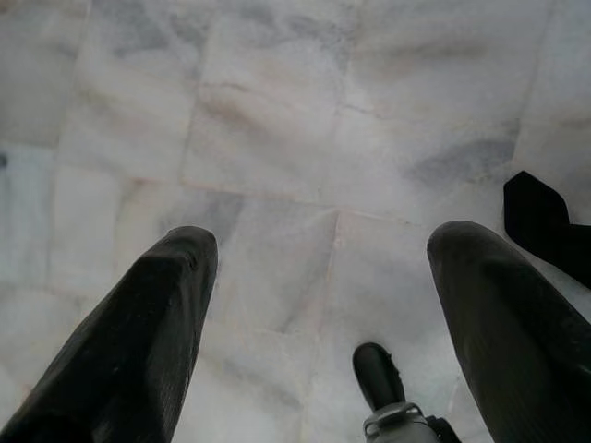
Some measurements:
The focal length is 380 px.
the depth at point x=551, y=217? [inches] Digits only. 24.3
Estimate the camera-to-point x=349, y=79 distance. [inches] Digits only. 27.0
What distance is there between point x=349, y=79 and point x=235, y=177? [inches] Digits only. 11.0
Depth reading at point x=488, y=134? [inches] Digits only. 25.9
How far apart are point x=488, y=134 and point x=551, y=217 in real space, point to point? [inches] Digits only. 6.9
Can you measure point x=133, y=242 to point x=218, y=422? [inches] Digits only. 14.7
